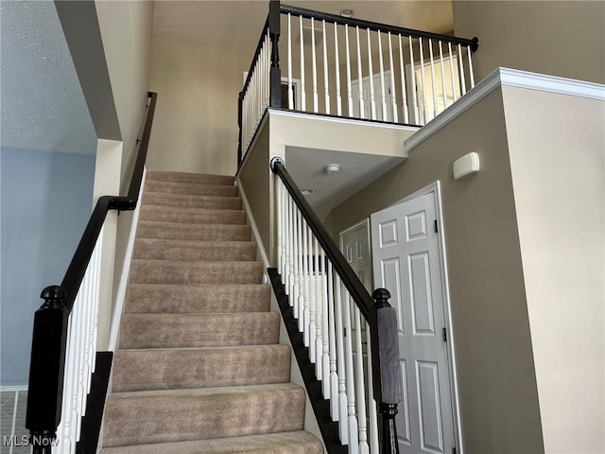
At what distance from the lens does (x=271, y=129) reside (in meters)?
3.15

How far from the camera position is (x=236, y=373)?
2293 millimetres

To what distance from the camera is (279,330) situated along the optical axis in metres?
2.63

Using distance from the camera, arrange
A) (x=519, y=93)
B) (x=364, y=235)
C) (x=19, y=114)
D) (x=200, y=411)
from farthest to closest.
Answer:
(x=364, y=235) > (x=19, y=114) > (x=519, y=93) > (x=200, y=411)

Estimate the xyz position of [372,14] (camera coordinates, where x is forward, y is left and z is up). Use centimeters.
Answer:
(564, -95, 286)

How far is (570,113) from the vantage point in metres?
2.42

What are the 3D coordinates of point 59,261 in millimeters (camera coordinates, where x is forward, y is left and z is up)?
(3469, 2018, -286)

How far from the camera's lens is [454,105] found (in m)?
2.71

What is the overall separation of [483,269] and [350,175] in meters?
1.70

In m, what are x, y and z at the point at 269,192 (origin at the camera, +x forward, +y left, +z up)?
(3.10, 0.24, 0.26)

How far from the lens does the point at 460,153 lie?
8.82 feet

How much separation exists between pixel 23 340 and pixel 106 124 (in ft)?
7.11

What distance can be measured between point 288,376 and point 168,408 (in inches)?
27.6

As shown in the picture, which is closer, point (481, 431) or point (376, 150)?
point (481, 431)

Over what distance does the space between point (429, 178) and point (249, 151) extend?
1824 mm

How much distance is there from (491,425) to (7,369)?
11.1 ft

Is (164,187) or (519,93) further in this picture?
(164,187)

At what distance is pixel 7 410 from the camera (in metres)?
3.05

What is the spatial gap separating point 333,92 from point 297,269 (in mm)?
4989

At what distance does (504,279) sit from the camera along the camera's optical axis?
226cm

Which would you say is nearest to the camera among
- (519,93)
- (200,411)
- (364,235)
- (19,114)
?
(200,411)

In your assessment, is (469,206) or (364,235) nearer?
(469,206)

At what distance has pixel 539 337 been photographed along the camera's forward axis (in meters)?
2.06
